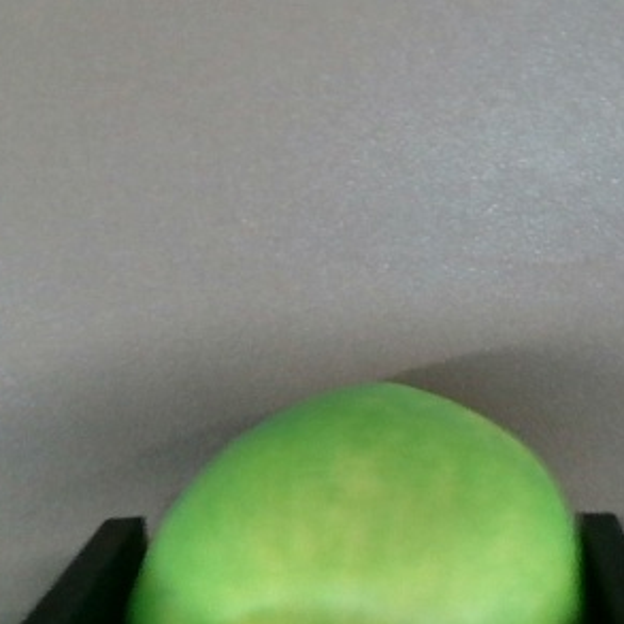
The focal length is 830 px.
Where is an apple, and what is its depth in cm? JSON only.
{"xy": [360, 582], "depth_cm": 11.3}
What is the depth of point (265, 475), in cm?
12.6
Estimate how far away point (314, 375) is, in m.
0.176
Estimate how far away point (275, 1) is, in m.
0.180
